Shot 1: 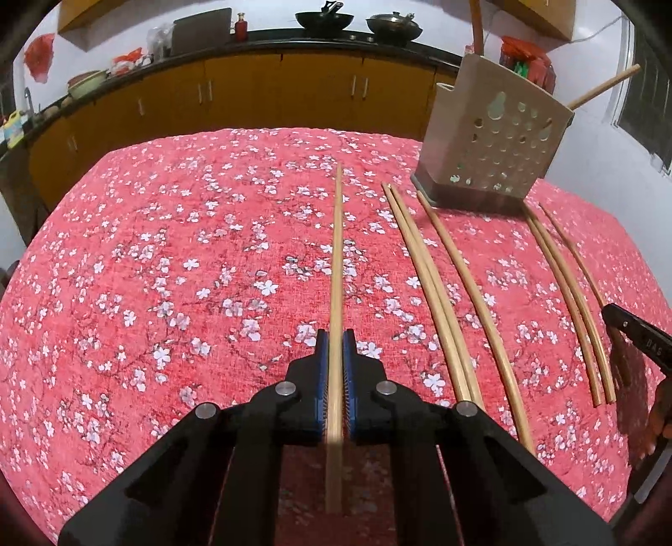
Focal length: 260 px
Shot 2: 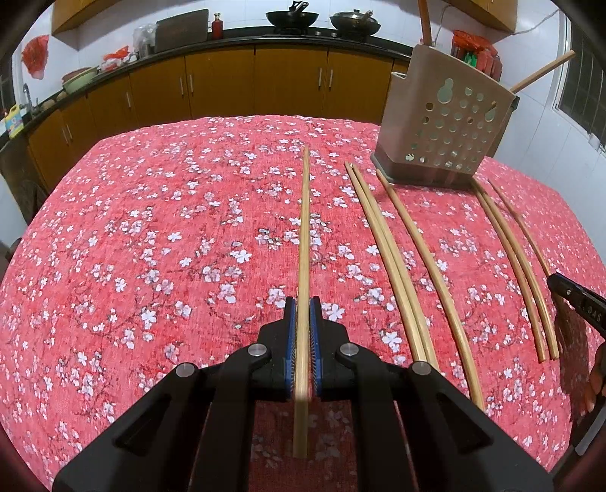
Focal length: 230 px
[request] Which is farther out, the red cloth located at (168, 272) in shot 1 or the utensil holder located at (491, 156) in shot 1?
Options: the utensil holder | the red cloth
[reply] the utensil holder
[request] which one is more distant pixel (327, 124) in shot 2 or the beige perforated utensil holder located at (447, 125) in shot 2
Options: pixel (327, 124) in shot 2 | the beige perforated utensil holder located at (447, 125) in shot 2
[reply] pixel (327, 124) in shot 2
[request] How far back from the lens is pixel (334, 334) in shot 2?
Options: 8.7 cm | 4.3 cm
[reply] 8.7 cm
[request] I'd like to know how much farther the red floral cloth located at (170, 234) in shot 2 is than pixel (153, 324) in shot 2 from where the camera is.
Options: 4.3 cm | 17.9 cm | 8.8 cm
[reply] 4.3 cm
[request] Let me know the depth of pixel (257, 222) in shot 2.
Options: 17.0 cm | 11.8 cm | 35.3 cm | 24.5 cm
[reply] 17.0 cm
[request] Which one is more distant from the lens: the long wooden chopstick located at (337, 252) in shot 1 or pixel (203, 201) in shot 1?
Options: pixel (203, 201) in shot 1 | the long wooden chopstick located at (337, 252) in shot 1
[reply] pixel (203, 201) in shot 1
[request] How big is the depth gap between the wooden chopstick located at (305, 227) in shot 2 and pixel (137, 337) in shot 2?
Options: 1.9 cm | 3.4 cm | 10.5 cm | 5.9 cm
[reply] 5.9 cm
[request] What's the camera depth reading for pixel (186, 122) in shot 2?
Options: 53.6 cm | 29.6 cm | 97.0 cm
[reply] 29.6 cm
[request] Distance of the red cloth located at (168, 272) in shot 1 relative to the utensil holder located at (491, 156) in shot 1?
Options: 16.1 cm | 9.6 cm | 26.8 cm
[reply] 26.8 cm
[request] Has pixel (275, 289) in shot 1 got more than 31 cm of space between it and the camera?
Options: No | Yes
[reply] No
